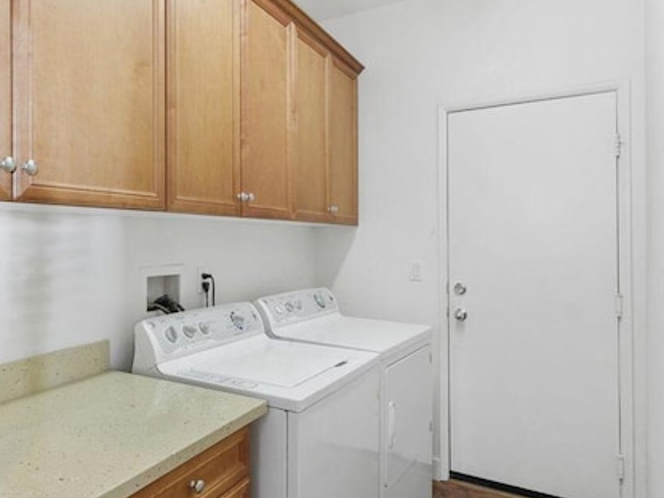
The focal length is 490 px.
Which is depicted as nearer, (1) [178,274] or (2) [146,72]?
(2) [146,72]

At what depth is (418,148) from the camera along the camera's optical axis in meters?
2.88

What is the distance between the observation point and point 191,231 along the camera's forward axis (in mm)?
2048

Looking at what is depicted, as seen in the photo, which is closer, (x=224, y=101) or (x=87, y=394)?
(x=87, y=394)

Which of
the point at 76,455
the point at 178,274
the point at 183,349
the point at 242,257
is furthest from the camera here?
the point at 242,257

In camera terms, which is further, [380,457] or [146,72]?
[380,457]

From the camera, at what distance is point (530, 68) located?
2.67m

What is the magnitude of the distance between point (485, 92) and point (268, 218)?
1.47 metres

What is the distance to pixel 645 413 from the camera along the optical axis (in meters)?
2.39

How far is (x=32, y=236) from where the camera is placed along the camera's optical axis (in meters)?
1.38

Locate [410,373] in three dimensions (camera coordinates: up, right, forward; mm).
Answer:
(-545, 331, 2178)

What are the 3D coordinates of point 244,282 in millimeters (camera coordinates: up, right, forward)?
(-168, -439, 2389)

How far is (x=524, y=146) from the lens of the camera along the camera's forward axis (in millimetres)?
2673

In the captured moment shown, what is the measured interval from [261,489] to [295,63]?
5.60 feet

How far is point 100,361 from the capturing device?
5.09 ft

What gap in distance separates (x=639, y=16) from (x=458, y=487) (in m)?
2.41

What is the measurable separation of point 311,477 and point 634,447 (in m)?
1.83

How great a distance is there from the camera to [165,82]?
4.71ft

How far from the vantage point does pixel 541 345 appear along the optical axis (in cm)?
261

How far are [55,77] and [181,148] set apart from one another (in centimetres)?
45

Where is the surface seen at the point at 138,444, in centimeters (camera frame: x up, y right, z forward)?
(-42, -42, 99)

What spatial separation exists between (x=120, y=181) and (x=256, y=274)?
1280mm

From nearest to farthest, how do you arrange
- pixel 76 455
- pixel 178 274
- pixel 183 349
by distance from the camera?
pixel 76 455 → pixel 183 349 → pixel 178 274
